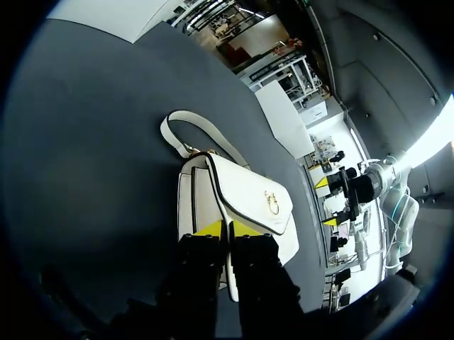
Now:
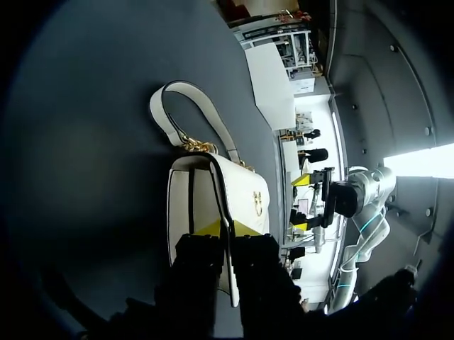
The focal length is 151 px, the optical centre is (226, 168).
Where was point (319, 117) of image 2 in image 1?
[340, 138]
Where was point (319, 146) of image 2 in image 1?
[346, 167]
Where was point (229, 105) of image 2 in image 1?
[252, 138]
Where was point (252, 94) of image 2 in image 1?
[269, 129]
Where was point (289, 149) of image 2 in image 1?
[316, 175]
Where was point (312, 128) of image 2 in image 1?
[336, 151]
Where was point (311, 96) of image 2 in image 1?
[326, 120]
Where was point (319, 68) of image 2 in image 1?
[326, 89]
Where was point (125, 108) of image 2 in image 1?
[189, 135]
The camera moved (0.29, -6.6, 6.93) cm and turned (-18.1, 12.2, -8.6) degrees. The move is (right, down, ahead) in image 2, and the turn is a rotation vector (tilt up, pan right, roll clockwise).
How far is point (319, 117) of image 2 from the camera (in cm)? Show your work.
Same point in image 1: (340, 138)
Lens distortion: too large to triangulate
Depth by eye ≈ 484.3 cm
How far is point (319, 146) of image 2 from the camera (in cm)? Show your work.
Same point in image 1: (346, 167)
Lens distortion: too large to triangulate
Depth by eye ≈ 486.2 cm
